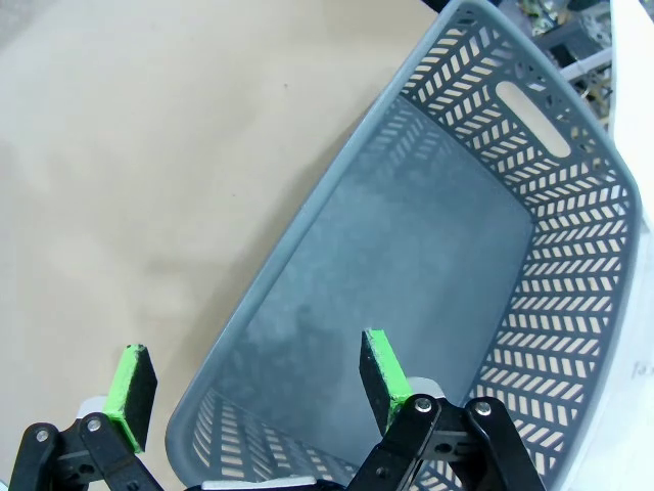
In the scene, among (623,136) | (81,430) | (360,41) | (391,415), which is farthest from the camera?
(623,136)

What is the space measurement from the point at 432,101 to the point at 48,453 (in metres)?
0.322

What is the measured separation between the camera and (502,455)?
0.243ft

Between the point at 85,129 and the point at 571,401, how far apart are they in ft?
1.317

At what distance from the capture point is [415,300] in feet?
0.915

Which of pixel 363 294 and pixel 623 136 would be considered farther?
pixel 623 136

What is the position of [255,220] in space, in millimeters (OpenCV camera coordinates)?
(-50, -22, 253)

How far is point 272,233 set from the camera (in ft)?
0.840

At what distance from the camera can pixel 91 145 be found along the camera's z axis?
0.222m

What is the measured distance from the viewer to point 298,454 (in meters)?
0.216

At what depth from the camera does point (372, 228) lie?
272mm

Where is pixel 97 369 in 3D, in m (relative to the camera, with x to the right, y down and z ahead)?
(-0.160, 0.082, 0.212)

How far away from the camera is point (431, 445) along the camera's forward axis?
0.089m

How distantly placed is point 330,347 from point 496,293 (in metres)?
0.161

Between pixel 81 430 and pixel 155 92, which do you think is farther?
pixel 155 92

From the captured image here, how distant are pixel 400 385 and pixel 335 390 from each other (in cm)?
16.0

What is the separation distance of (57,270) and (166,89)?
15.4 centimetres

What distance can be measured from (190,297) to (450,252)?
0.669ft

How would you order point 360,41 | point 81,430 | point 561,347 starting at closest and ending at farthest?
point 81,430 < point 561,347 < point 360,41

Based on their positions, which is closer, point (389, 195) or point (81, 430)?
point (81, 430)

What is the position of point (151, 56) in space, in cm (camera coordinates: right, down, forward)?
(-13.9, -15.4, 23.8)

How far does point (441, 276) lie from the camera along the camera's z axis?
28.8cm

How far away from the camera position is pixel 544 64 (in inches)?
7.77
